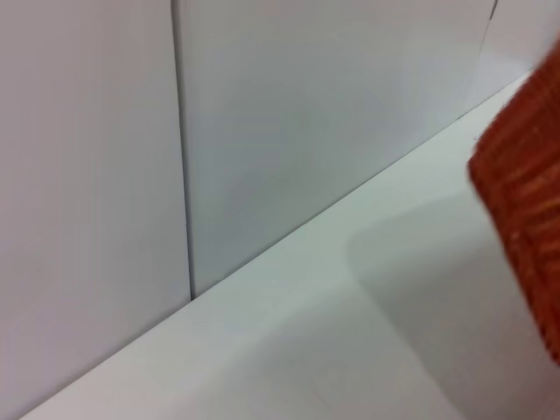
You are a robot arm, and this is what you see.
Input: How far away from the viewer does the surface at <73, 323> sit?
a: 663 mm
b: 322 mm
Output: b: 322 mm
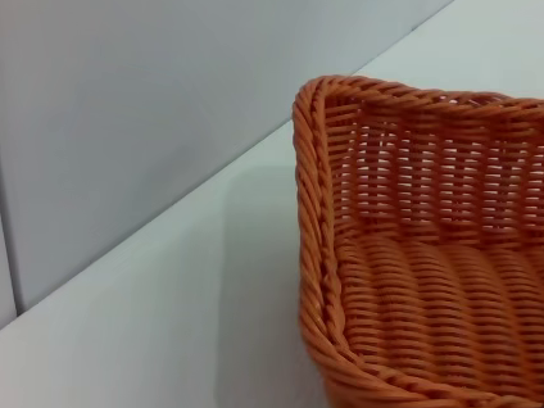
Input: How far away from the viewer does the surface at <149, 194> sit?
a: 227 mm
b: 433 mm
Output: b: 433 mm
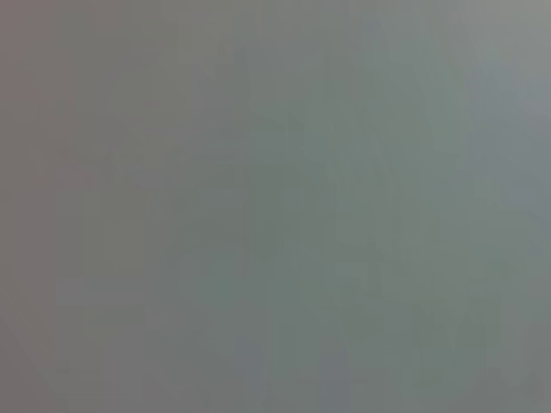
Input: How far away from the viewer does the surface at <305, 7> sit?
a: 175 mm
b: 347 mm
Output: b: 347 mm
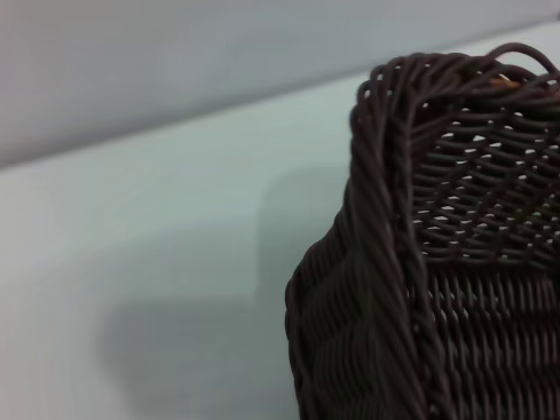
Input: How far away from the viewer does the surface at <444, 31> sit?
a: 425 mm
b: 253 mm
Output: a: 425 mm
